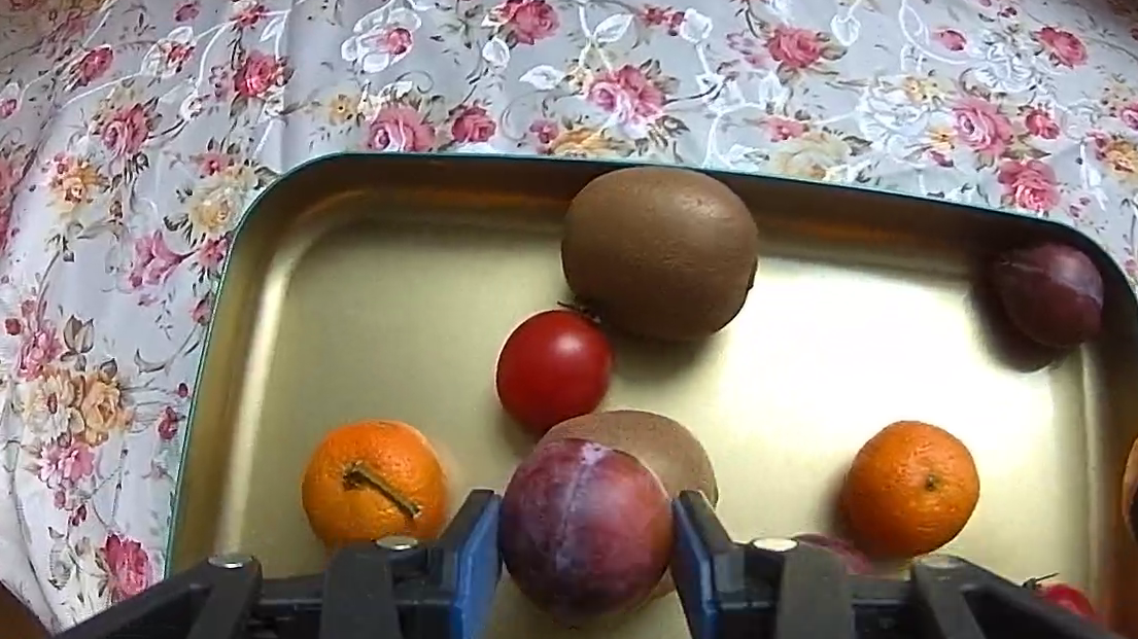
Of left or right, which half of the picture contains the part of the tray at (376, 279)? Left
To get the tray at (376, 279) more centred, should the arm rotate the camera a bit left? Yes
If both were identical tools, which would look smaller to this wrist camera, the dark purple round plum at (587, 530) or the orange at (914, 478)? The orange
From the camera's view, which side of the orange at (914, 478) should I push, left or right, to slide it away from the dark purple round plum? Left
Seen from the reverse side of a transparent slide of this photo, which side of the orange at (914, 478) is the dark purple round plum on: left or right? Right
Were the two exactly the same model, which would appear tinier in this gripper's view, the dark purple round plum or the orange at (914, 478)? The orange
